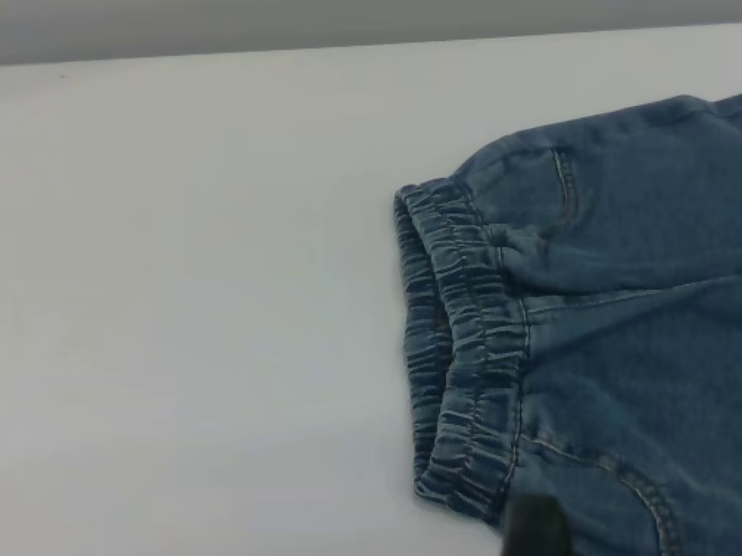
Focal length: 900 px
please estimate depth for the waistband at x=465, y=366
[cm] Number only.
49

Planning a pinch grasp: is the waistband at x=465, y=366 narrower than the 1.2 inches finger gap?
No.

